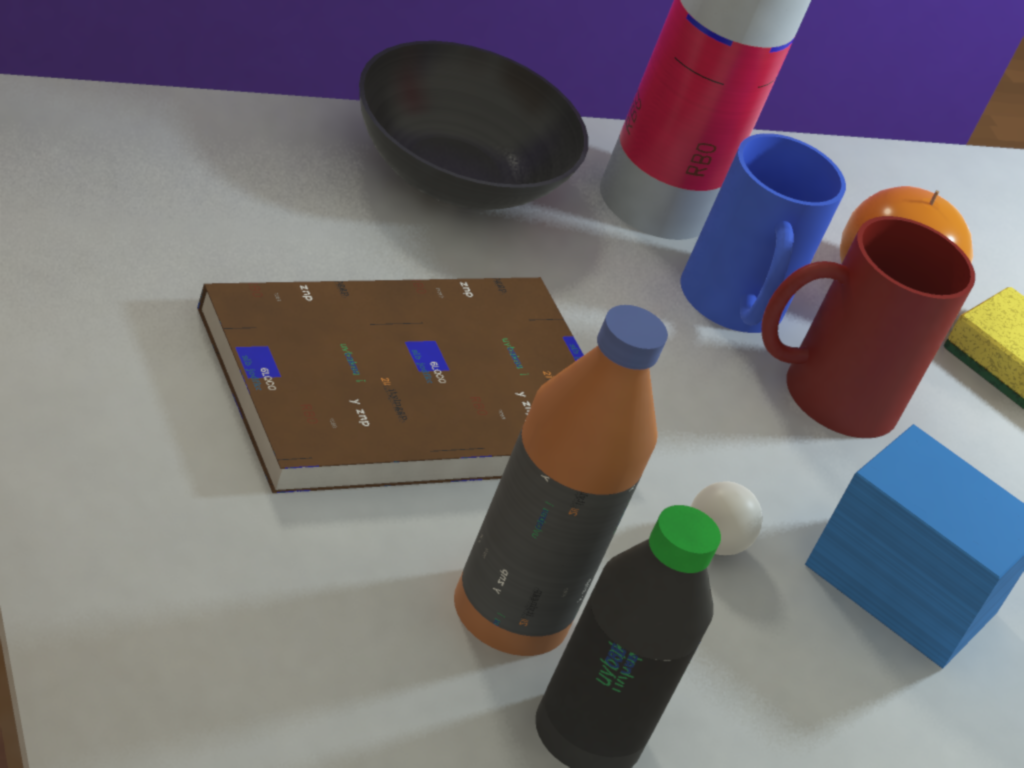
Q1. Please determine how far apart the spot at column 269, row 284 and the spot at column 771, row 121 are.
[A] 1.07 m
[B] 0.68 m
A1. B

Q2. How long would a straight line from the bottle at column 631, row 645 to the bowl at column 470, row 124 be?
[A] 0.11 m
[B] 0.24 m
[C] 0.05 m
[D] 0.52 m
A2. D

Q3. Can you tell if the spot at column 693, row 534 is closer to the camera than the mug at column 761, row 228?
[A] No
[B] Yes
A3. B

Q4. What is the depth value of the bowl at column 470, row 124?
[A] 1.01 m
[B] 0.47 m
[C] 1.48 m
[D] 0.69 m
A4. C

